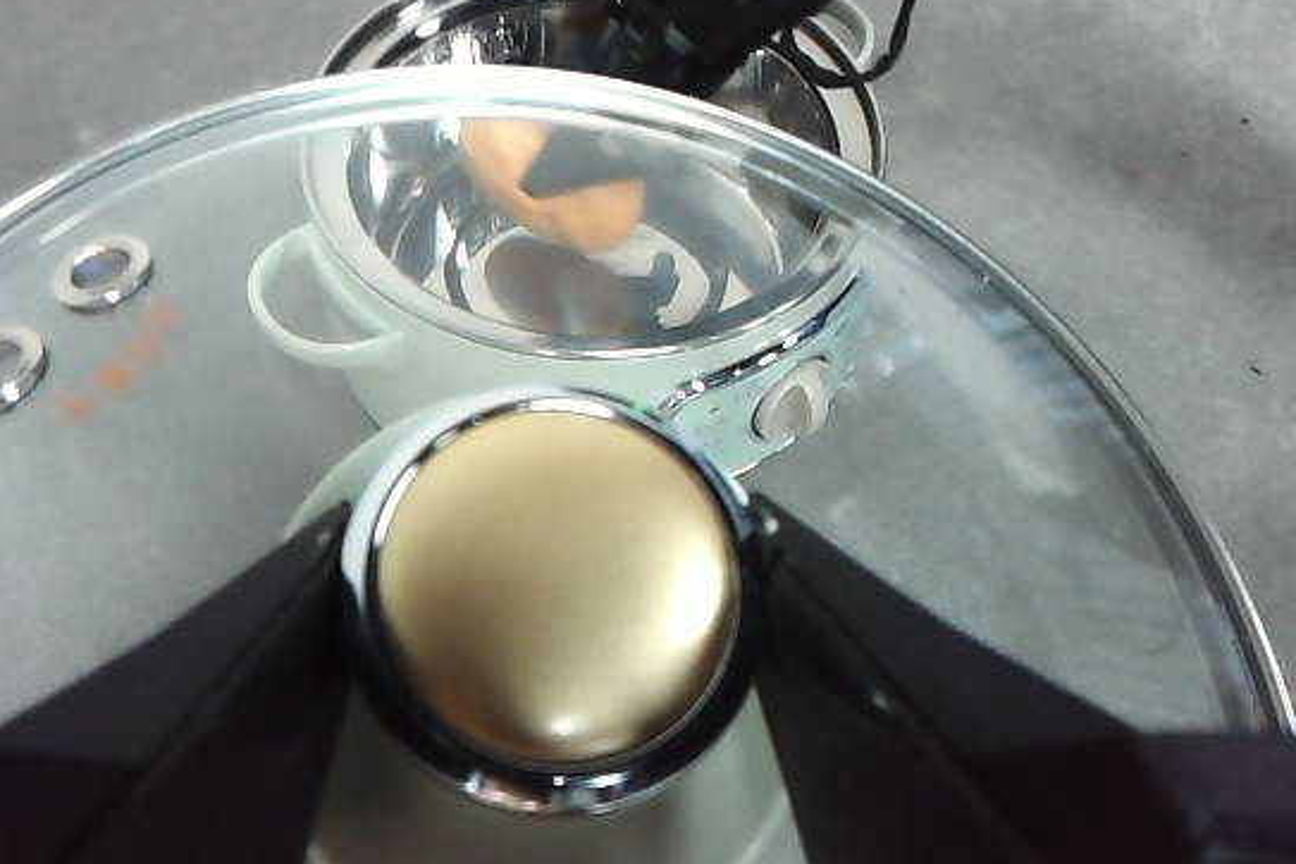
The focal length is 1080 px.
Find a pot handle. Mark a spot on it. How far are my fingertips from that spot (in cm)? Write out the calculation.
Where the fingertips would meet: at (548, 533), depth ≈ 13.3 cm
Pot handle: at (297, 247), depth ≈ 42.8 cm
Ahead = object depth - fingertip depth = 42.8 - 13.3 = 29.5 cm
Right of the fingertips ≈ -10.0 cm
Down from the fingertips ≈ -5.3 cm
Straight-line distance = √(ahead² + right² + down²) = √(29.5² + (-10.0)² + (-5.3)²) = 31.6 cm
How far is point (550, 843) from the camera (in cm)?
11.8
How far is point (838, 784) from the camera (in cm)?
10.2
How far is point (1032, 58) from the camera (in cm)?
67.0
